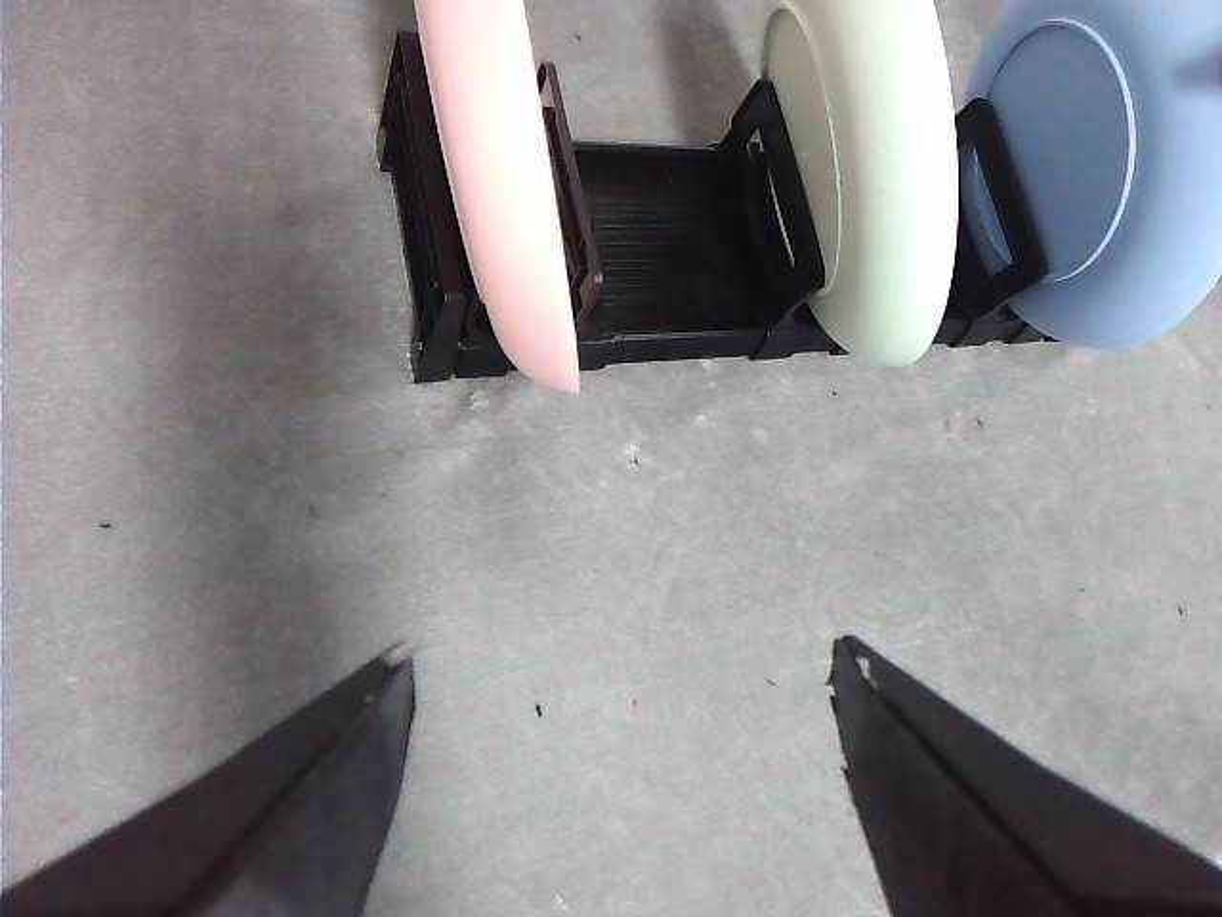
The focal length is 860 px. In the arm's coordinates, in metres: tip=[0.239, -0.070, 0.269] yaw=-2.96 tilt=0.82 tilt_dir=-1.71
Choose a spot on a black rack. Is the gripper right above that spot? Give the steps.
Black rack: pixel (694, 258)
Spot straight below the gripper: (425, 776)
Gap right in the image ~ 0.113 m
Gap up in the image ~ 0.253 m
Image right, in the arm's axes = (cos(yaw), sin(yaw)) = (cos(-2.96), sin(-2.96)) = (-0.984, -0.181)
Image up, in the arm's axes = (-sin(yaw), cos(yaw)) = (0.181, -0.984)
Move = gap right * image right + gap up * image up = 0.113 * (-0.984, -0.181) + 0.253 * (0.181, -0.984) = (-0.065, -0.269) m
New position = tip + move = (0.239, -0.070) + (-0.065, -0.269) = (0.174, -0.339) m
Distance to move = sqrt((-0.065)**2 + (-0.269)**2) = 0.277 m
Lined up (within 0.02 m)? 0.277 >= 0.02, so no
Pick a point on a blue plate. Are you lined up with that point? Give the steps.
Blue plate: pixel (1100, 86)
Spot straight below the gripper: (425, 776)
Gap right in the image ~ 0.246 m
Gap up in the image ~ 0.275 m
Image right, in the arm's axes = (cos(yaw), sin(yaw)) = (cos(-2.96), sin(-2.96)) = (-0.984, -0.181)
Image up, in the arm's axes = (-sin(yaw), cos(yaw)) = (0.181, -0.984)
Move = gap right * image right + gap up * image up = 0.246 * (-0.984, -0.181) + 0.275 * (0.181, -0.984) = (-0.192, -0.315) m
New position = tip + move = (0.239, -0.070) + (-0.192, -0.315) = (0.047, -0.385) m
Distance to move = sqrt((-0.192)**2 + (-0.315)**2) = 0.369 m
Lined up (within 0.02 m)? 0.369 >= 0.02, so no
